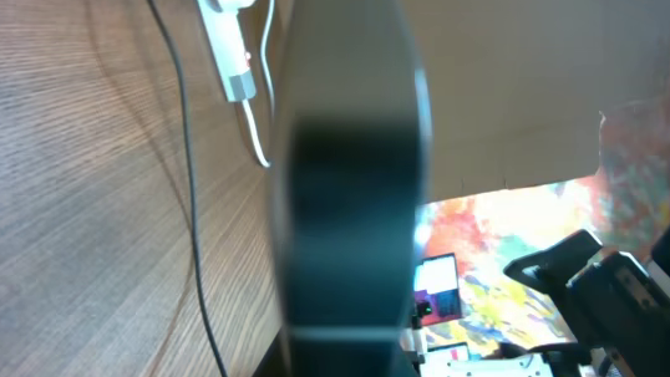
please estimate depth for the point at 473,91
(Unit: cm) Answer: 87.2cm.
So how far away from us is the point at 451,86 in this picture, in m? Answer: 0.870m.
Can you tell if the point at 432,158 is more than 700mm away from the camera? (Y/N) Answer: Y.
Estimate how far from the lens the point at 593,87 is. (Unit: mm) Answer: 855mm.
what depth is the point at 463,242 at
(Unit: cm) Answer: 268.9cm.
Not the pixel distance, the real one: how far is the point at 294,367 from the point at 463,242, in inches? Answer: 109.7in.
